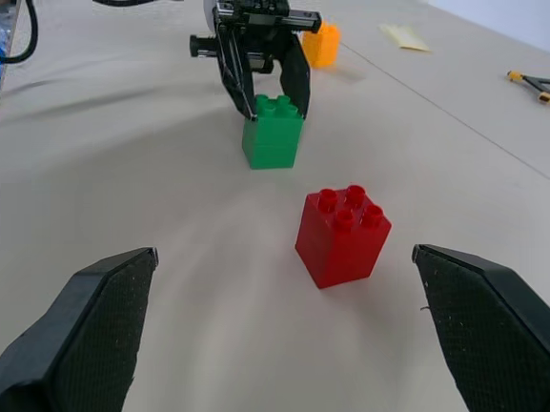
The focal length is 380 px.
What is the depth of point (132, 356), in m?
0.083
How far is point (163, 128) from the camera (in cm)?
29.5
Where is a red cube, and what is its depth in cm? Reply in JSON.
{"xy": [342, 234], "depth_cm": 17.7}
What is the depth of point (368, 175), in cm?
27.5
